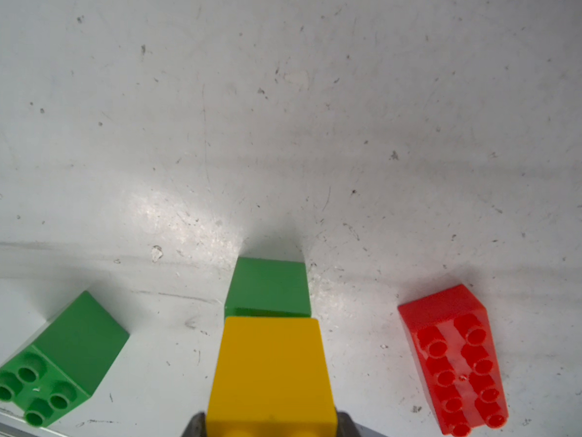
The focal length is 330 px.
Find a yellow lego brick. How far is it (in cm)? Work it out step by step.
Location: (272, 411)
Edge pixels: (206, 416), (336, 417)
Span in the image = √((336 − 206)² + (417 − 416)²) = 130 px
Actual span ≈ 3.5 cm
Depth = focal length × actual span / span in the image = 330 × 3.5 / 130 = 8.9 cm
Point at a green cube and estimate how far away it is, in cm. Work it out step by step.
Location: (54, 373)
Edge pixels: (35, 336), (90, 396)
Span in the image = √((90 − 35)² + (396 − 336)²) = 81 px
Actual span ≈ 3.2 cm
Depth = focal length × actual span / span in the image = 330 × 3.2 / 81 = 13.0 cm
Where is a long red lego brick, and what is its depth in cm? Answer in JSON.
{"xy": [445, 320], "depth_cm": 14.1}
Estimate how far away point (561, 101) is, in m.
0.12
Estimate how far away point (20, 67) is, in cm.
12.7
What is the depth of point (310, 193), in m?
0.14
